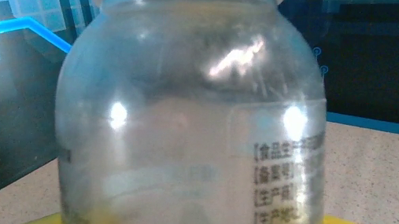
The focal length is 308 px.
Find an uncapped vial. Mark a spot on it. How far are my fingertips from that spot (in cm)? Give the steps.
Where the fingertips would meet: at (193, 221), depth ~ 9.3 cm
Uncapped vial: at (189, 124), depth ~ 4.7 cm
Forward = object depth - fingertip depth = 4.7 - 9.3 = -4.6 cm
Right of the fingertips ~ -0.1 cm
Down from the fingertips ~ -3.2 cm
Straight-line distance = sqrt(forward**2 + right**2 + down**2) = sqrt((-4.6)**2 + (-0.1)**2 + (-3.2)**2) = 5.6 cm
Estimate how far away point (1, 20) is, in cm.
47.6
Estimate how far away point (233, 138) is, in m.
0.048
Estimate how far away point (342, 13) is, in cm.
59.7
